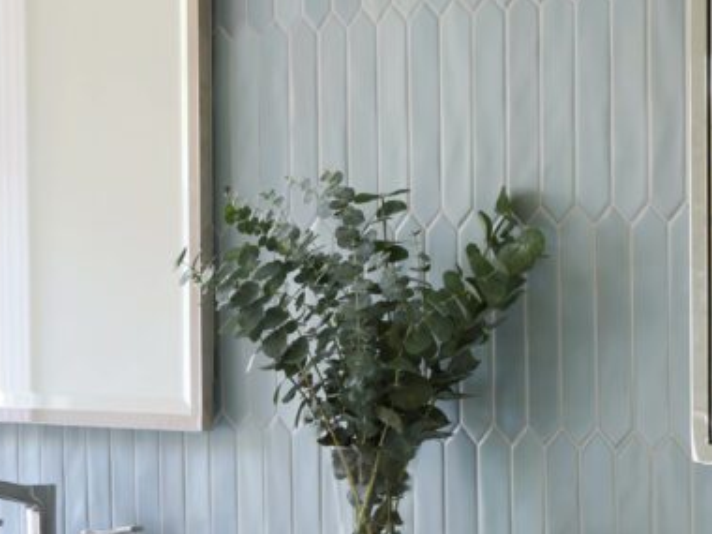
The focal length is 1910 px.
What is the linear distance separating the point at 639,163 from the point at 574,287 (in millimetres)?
147

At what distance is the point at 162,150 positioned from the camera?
2353mm

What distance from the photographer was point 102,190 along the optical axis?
2.41 meters

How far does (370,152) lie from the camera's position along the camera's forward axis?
217cm

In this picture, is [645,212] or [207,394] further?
[207,394]

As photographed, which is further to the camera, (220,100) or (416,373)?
(220,100)

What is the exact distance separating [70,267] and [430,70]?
0.61 m

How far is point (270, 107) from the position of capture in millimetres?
2275

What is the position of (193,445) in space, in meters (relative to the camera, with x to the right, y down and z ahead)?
(-0.20, 0.22, 2.34)

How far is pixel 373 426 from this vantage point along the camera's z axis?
1.99 metres

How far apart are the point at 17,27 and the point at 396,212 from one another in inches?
28.3

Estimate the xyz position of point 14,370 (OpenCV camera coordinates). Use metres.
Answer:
(-0.45, 0.14, 2.52)

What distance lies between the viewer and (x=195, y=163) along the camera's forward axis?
231 cm

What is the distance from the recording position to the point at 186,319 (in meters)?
2.33

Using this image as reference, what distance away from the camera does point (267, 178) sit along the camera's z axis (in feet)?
7.48

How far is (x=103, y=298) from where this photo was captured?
2.42 m

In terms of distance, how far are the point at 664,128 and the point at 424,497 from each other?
491mm

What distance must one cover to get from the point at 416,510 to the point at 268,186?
1.42ft

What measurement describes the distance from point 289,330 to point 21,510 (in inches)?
28.4

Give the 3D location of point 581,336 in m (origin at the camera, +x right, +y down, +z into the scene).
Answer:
(0.23, 0.07, 1.98)
